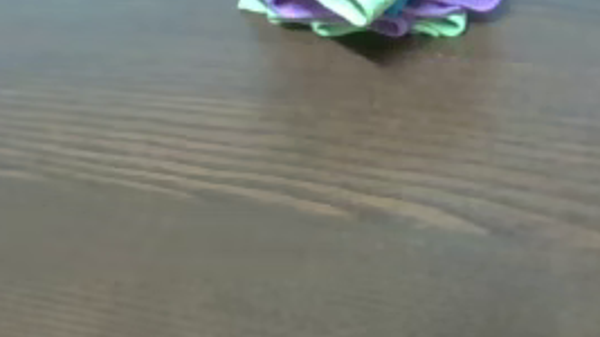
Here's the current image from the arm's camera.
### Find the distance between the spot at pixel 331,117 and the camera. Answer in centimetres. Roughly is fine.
39 centimetres.

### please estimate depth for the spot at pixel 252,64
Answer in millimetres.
442 millimetres.

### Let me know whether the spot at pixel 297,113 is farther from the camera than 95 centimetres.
No.

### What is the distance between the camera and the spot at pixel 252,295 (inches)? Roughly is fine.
12 inches.

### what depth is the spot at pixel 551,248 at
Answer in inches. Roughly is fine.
12 inches.

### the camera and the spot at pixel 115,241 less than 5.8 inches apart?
No.

